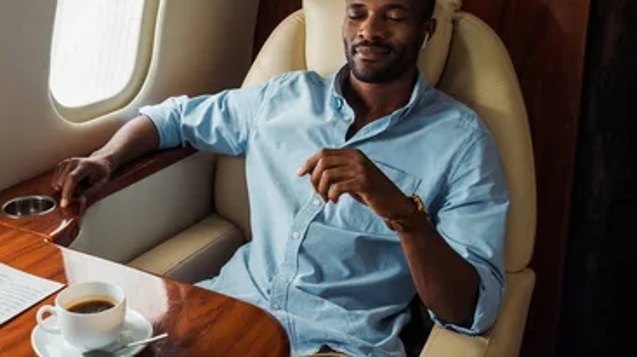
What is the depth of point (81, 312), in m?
1.21
